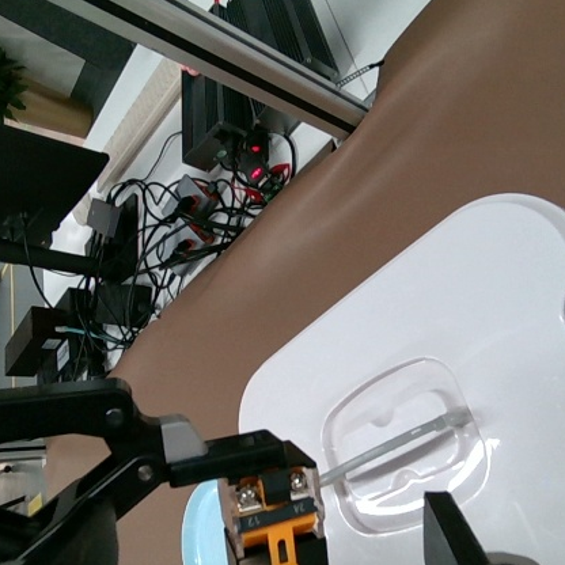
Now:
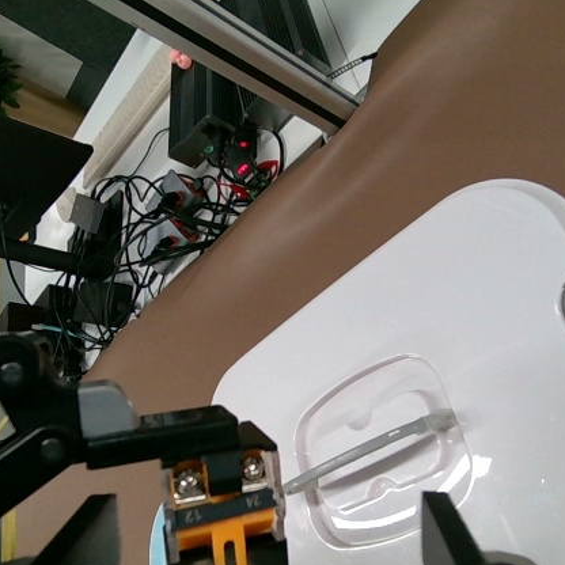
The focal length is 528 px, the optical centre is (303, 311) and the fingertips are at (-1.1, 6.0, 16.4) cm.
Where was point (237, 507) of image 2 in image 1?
[286, 513]
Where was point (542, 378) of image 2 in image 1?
[549, 378]
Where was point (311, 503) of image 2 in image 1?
[340, 494]
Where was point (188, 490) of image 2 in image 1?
[248, 501]
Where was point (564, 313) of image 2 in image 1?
out of view
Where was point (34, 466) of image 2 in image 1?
[134, 486]
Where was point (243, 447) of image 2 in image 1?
[289, 465]
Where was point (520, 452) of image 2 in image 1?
[531, 445]
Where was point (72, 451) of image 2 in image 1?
[159, 473]
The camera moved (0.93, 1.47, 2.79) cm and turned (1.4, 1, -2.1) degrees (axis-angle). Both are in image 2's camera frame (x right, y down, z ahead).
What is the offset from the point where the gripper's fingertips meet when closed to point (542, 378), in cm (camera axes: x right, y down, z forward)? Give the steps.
Same point in image 1: (549, 378)
Lens distortion: small
Without the rotation = (549, 378) rotated by (-1.4, -1, 2.1) degrees = (536, 399)
Shift in y = 399 - 378 = 21 px
Pixels from centre = 399 - 311 = 88 px
Depth = (focal length * move down - pixels from centre * move ahead) / shift = (528 * 1.47 - 88 * 2.79) / 21 = (776.16 - 245.52) / 21 = 530.64 / 21 = 25.3 cm
Right of the camera = (x - centre x) * depth / focal length = (542 - 303) * 25.3 / 528 = 11.5 cm
Down from the camera = (y - centre y) * depth / focal length = (378 - 311) * 25.3 / 528 = 3.2 cm
From the fingertips = (right, down, depth) - fingertips = (11.5, 3.2, 25.3) - (-1.1, 6.0, 16.4) = (12.6, -2.8, 8.9) cm
If I closed now, would that point be between the fingertips? no
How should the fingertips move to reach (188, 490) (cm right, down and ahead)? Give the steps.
Same point in image 1: (248, 501)
Lens distortion: small
Without the rotation = (248, 501) rotated by (-1.4, -1, 2.1) degrees = (231, 514)
Shift in x = 231 - 188 = 43 px
Pixels from centre = 231 - 303 = -72 px
Depth = (focal length * move right - pixels from centre * move ahead) / shift = (528 * 0.93 - (-72) * 2.79) / 43 = (491.04 - (-200.88)) / 43 = 691.92 / 43 = 16.1 cm
Right of the camera = (x - centre x) * depth / focal length = (188 - 303) * 16.1 / 528 = -3.5 cm
Down from the camera = (y - centre y) * depth / focal length = (490 - 311) * 16.1 / 528 = 5.5 cm
From the fingertips = (right, down, depth) - fingertips = (-3.5, 5.5, 16.1) - (-1.1, 6.0, 16.4) = (-2.4, -0.5, -0.3) cm
If I closed now, would that point be between the fingertips? maybe
